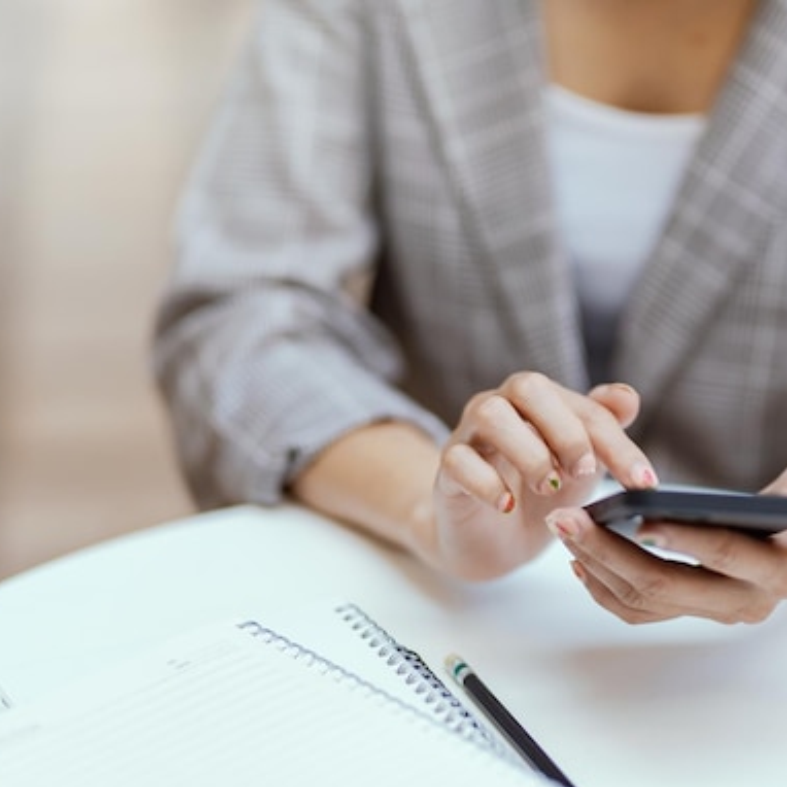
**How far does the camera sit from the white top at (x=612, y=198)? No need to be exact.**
~1.7 metres.

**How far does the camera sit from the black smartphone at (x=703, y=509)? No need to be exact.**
~1.2 metres.

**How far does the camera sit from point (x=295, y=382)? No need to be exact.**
~1.6 metres.

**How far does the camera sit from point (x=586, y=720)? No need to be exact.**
~1.3 metres.

